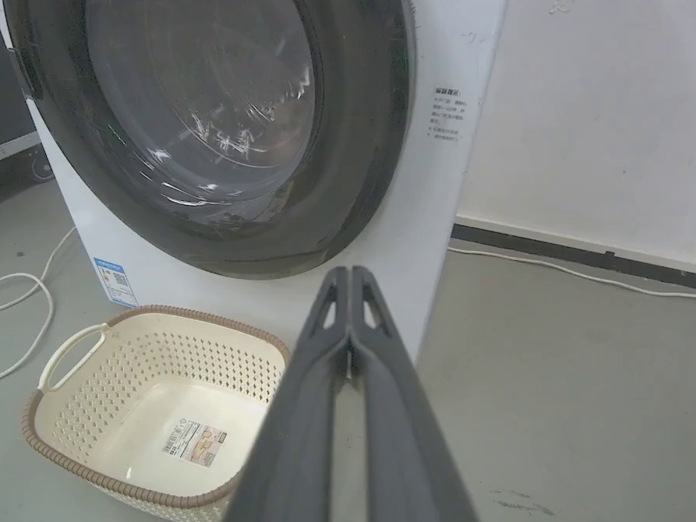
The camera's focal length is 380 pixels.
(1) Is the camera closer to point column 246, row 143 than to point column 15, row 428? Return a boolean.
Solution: True
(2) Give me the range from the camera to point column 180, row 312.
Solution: About 56.6 cm.
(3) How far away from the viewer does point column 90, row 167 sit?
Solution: About 49.4 cm.
